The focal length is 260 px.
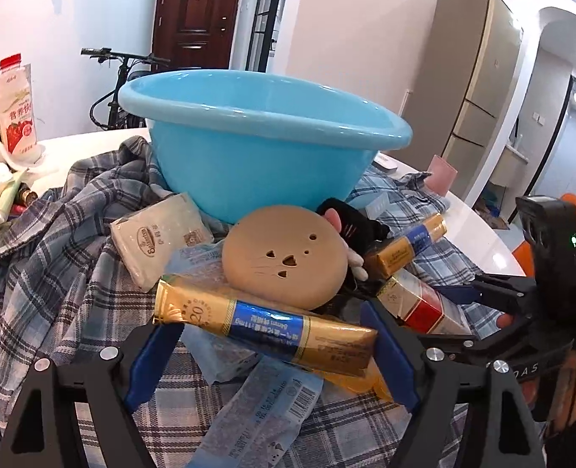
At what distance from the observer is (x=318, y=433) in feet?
0.412

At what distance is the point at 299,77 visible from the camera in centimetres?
132.8

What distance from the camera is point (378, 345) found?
0.094 meters

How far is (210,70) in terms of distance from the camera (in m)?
0.310

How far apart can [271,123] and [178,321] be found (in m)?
0.107

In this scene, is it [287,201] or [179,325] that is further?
[287,201]

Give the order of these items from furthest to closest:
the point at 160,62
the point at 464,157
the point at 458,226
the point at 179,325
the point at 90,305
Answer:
the point at 464,157 > the point at 160,62 > the point at 458,226 > the point at 90,305 > the point at 179,325

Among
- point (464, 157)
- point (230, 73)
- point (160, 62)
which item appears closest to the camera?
point (230, 73)

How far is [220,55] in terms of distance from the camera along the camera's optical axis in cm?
300.4

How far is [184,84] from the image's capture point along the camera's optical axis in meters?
0.284

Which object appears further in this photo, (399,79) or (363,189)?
(399,79)

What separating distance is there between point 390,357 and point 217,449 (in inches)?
3.86

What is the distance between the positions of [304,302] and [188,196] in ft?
0.435

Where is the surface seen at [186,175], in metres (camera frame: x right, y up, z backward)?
(-0.081, 0.048, -0.195)

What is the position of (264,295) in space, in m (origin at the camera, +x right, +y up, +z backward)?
(-0.013, -0.034, -0.143)

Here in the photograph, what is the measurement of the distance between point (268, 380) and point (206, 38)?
399.8 centimetres

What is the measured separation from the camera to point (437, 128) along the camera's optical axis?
139.8 cm

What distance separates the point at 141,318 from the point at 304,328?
0.426 feet

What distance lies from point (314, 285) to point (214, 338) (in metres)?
0.067

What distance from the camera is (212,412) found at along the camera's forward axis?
0.125 m

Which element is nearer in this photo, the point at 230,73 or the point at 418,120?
the point at 230,73

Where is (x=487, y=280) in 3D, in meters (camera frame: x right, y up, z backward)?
(0.200, -0.047, -0.200)

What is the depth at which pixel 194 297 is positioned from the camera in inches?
3.58
